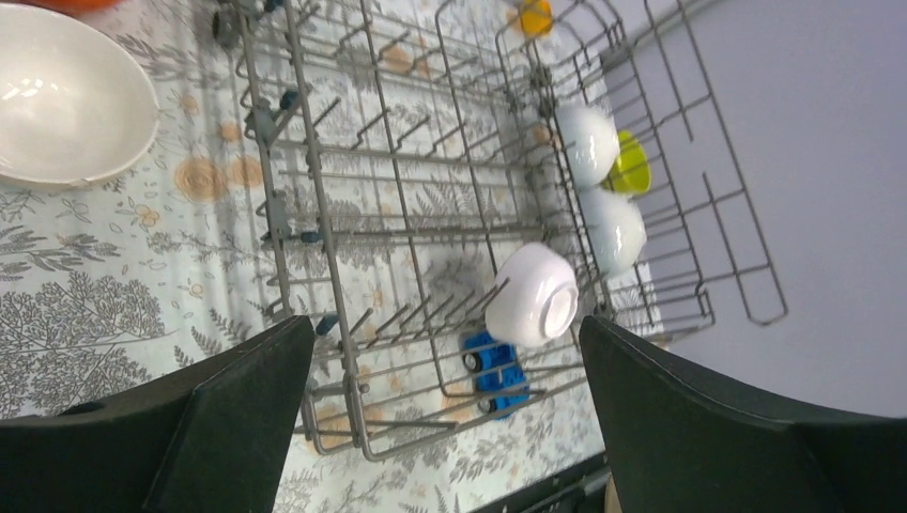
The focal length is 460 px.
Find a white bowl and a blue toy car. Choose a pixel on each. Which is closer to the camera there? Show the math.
White bowl: at (531, 312), depth ≈ 42.7 cm
Blue toy car: at (489, 357), depth ≈ 49.9 cm
Compare the depths: 42.7 < 49.9
Closer to the camera: white bowl
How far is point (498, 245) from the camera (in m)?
0.594
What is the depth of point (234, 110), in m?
0.415
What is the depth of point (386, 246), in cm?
48.5
